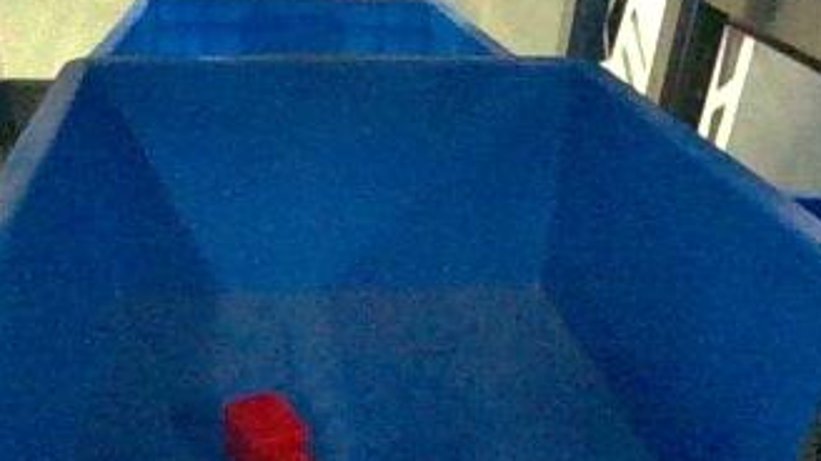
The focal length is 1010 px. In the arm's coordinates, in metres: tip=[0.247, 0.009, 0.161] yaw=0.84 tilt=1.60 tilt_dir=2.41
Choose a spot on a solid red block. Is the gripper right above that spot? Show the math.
Solid red block: pixel (266, 437)
Going straight down, the gripper lands: below the picture
Gap right in the picture ≈ -0.017 m
Gap up in the picture ≈ 0.302 m
Picture right, in the arm's axes = (cos(yaw), sin(yaw)) = (cos(0.84), sin(0.84)) = (0.667, 0.745)
Picture up, in the arm's axes = (-sin(yaw), cos(yaw)) = (-0.745, 0.667)
Move = gap right * picture right + gap up * picture up = -0.017 * (0.667, 0.745) + 0.302 * (-0.745, 0.667) = (-0.236, 0.189) m
Target = tip + move = (0.247, 0.009) + (-0.236, 0.189) = (0.011, 0.198) m
Distance to move = sqrt((-0.236)^2 + 0.189^2) = 0.302 m
Lined up (within 0.02 m)? 0.302 >= 0.02, so no
